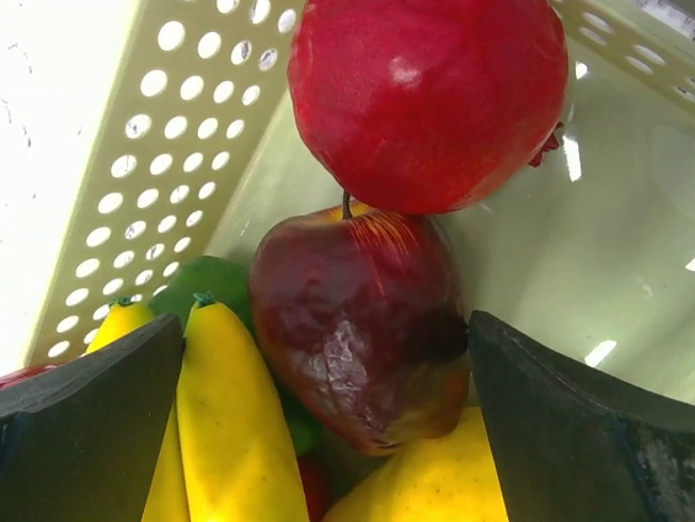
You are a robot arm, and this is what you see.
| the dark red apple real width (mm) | 62 |
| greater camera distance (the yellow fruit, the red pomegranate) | yellow fruit |
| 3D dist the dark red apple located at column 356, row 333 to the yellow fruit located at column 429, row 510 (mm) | 73 |
